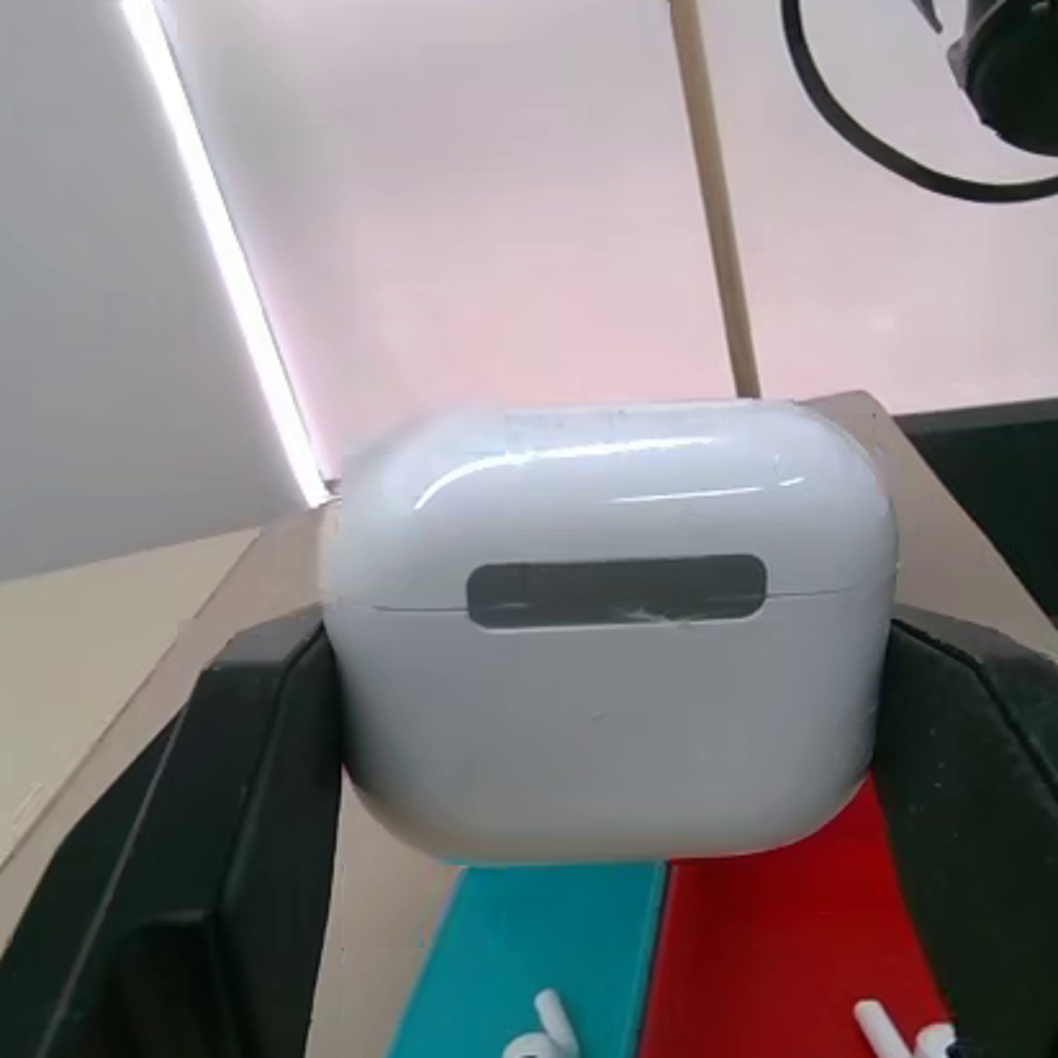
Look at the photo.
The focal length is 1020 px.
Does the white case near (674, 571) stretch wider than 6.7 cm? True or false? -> False
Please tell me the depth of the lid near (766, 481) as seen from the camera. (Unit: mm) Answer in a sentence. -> Measured from the camera, the lid near (766, 481) is 83 mm away.
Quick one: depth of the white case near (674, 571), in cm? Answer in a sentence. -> From the viewpoint of this photo, the white case near (674, 571) is 8.4 cm away.
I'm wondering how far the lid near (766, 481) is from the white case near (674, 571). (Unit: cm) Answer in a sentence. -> Measured in 3D, the distance from the white case near (674, 571) to the lid near (766, 481) is 1.0 cm.
